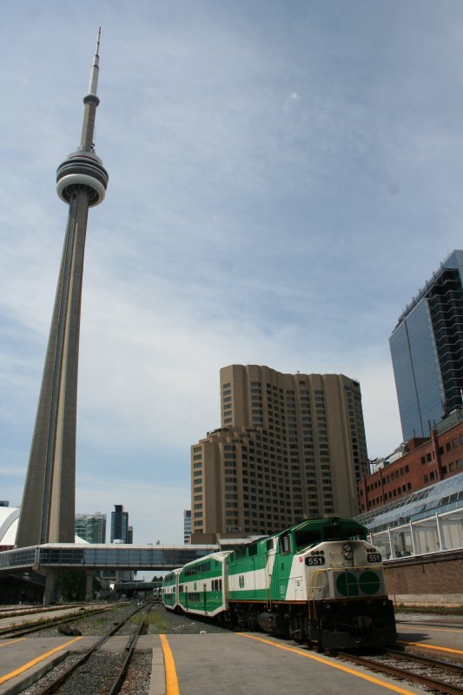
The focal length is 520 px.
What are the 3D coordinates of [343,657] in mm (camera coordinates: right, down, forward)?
(3126, 8639, 14477)

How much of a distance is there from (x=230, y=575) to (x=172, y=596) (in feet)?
82.2

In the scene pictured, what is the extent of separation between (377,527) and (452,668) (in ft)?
144

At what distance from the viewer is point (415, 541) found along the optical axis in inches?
1597

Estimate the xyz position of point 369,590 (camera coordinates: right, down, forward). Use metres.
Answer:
(4.37, 7.68, 16.41)

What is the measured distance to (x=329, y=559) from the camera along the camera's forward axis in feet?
54.5

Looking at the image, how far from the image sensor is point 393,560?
4003 centimetres

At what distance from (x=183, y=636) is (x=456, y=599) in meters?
17.6

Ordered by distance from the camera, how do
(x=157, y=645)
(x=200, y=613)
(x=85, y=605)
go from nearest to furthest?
(x=157, y=645) < (x=200, y=613) < (x=85, y=605)

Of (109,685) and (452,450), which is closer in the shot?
(109,685)

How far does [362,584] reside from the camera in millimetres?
16406

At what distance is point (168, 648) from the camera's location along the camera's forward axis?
1759 centimetres

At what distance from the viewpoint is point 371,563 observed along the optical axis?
17.0 metres

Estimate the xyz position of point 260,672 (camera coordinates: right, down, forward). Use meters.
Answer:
(0.68, 7.67, 12.23)

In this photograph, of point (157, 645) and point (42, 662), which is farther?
point (157, 645)

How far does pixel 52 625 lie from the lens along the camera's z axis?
32.1m

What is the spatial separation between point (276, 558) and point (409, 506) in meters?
42.4

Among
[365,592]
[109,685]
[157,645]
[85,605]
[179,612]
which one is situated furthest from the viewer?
[85,605]

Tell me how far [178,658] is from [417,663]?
6498mm

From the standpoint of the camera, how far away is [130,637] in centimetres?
2395

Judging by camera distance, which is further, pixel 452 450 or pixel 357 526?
pixel 452 450

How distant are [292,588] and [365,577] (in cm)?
247

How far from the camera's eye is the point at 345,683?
10.9m
